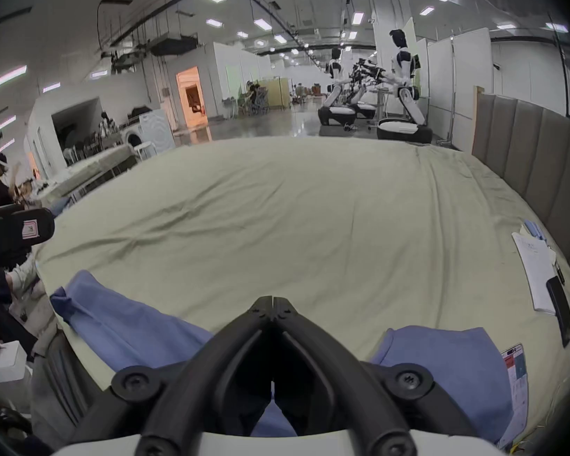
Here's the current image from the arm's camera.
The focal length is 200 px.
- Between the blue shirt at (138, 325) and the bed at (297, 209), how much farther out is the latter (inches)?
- 8.4 inches.
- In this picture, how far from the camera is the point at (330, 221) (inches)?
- 14.7 inches.
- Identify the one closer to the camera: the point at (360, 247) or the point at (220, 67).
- The point at (360, 247).
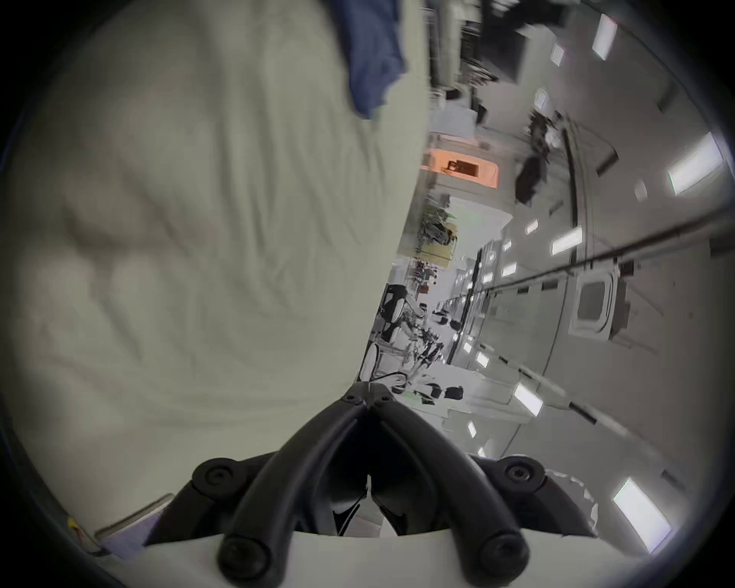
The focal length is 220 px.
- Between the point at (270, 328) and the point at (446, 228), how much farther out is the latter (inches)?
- 253.5 inches.
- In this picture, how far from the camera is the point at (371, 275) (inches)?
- 27.9 inches.
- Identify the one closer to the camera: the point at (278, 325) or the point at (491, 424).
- The point at (278, 325).
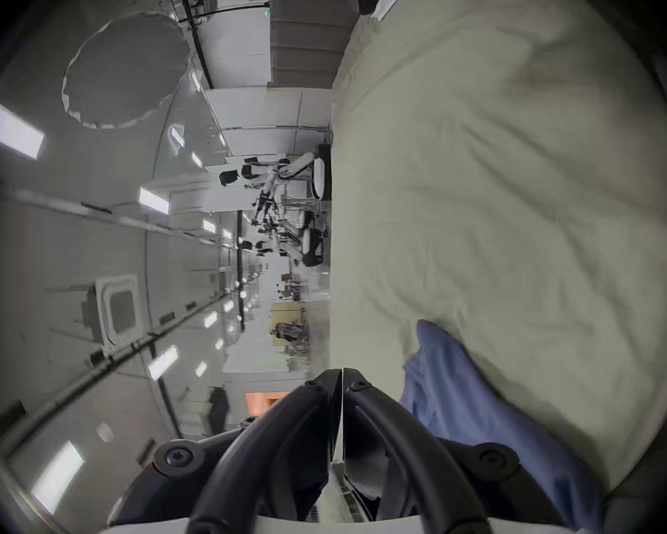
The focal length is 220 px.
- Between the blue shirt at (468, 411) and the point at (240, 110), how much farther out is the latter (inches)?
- 88.2 inches.
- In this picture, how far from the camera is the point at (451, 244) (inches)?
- 9.7 inches.
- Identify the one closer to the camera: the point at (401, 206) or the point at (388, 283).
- The point at (401, 206).
